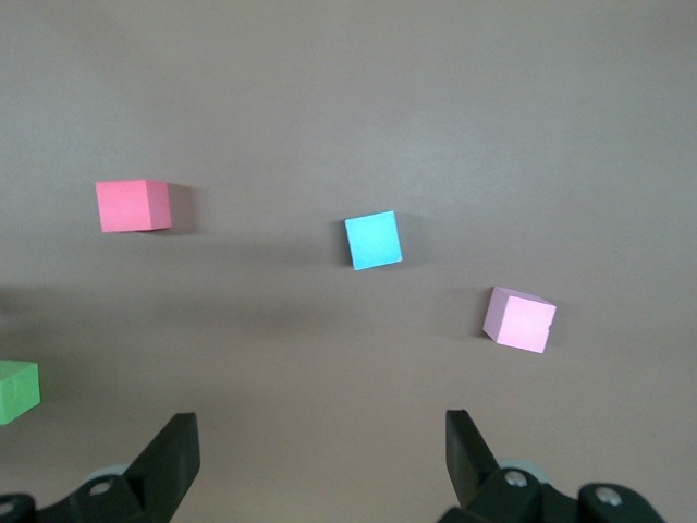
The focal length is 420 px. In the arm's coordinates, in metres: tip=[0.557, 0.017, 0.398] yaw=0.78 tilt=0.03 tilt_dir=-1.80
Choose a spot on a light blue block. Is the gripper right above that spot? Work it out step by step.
Light blue block: at (374, 234)
Going straight down, the gripper lands at: (348, 267)
Error right in the picture ≈ 0.032 m
Error up in the picture ≈ 0.048 m
Picture right, in the arm's axes = (cos(yaw), sin(yaw)) = (cos(0.78), sin(0.78)) = (0.711, 0.703)
Picture up, in the arm's axes = (-sin(yaw), cos(yaw)) = (-0.703, 0.711)
Move = error right · picture right + error up · picture up = 0.032 · (0.711, 0.703) + 0.048 · (-0.703, 0.711) = (-0.011, 0.057) m
Goal = tip + move = (0.557, 0.017) + (-0.011, 0.057) = (0.546, 0.074) m
Distance to move = √((-0.011)² + 0.057²) = 0.058 m
Lined up (within 0.02 m)? 0.058 ≥ 0.02, so no
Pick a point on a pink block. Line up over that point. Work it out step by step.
Pink block: at (518, 316)
Going straight down, the gripper lands at: (348, 267)
Error right in the picture ≈ 0.207 m
Error up in the picture ≈ -0.054 m
Picture right, in the arm's axes = (cos(yaw), sin(yaw)) = (cos(0.78), sin(0.78)) = (0.711, 0.703)
Picture up, in the arm's axes = (-sin(yaw), cos(yaw)) = (-0.703, 0.711)
Move = error right · picture right + error up · picture up = 0.207 · (0.711, 0.703) + (-0.054) · (-0.703, 0.711) = (0.185, 0.107) m
Goal = tip + move = (0.557, 0.017) + (0.185, 0.107) = (0.742, 0.124) m
Distance to move = √(0.185² + 0.107²) = 0.214 m
Lined up before the move (within 0.02 m)? 0.214 ≥ 0.02, so no
